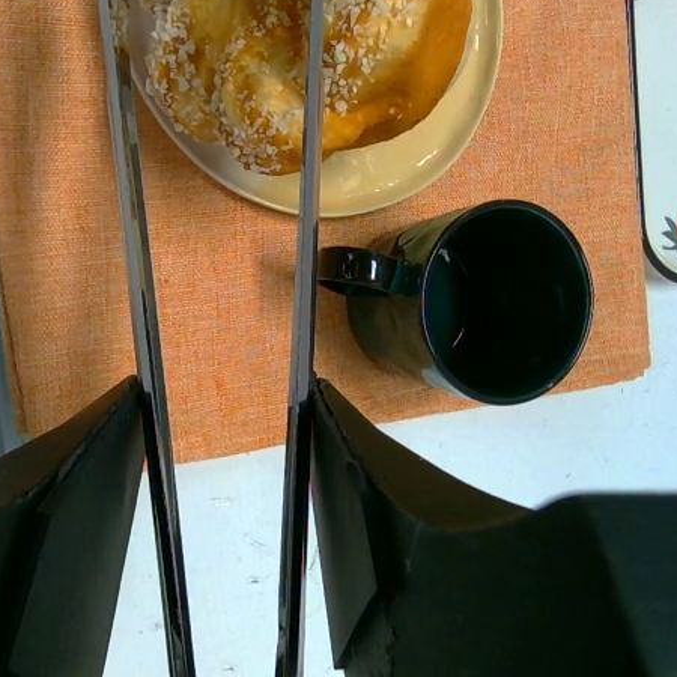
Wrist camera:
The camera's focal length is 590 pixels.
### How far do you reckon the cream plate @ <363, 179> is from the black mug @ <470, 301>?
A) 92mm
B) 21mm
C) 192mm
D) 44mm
A

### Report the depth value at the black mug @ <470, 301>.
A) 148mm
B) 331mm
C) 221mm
B

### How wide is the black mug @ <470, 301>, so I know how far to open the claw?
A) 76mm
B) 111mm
B

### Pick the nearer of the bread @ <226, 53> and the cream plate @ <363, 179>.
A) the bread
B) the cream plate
A

